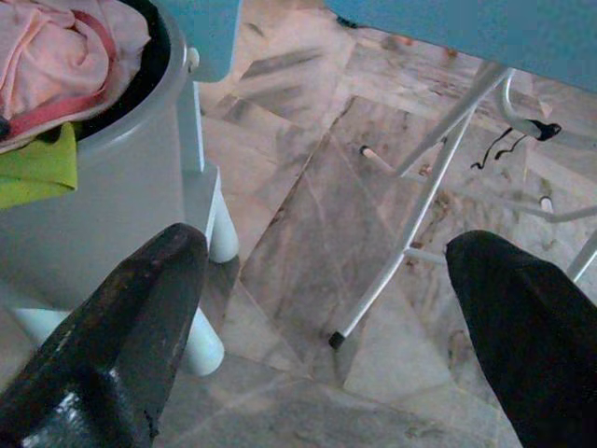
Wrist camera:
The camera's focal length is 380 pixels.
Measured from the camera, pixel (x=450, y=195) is 1027 mm away.
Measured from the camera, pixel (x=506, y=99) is 606 mm away.
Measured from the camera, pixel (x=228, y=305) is 795 mm away.
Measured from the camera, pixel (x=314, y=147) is 1068 mm away.
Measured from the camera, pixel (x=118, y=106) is 316 mm away.
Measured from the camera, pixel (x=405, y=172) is 838 mm away.
